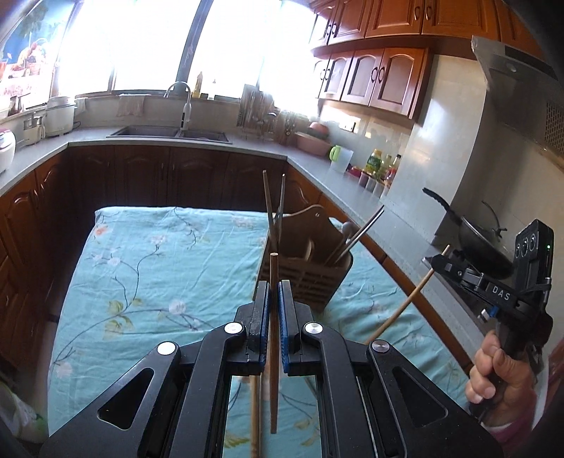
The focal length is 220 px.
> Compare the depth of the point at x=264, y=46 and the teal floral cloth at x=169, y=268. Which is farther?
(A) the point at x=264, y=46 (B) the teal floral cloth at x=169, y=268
A
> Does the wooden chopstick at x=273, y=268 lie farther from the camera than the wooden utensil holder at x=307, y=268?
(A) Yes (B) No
B
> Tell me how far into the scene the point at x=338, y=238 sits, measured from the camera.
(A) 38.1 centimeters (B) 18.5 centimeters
A
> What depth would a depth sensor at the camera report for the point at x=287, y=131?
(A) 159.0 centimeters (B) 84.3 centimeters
A
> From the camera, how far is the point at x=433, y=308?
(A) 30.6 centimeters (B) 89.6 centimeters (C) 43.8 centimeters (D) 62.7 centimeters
C
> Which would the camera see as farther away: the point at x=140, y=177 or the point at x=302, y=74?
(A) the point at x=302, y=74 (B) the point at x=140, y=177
A
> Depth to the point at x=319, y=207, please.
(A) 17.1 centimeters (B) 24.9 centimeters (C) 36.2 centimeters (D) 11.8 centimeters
C
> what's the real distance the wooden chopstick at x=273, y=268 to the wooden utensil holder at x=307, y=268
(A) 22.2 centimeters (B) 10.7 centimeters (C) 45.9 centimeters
A
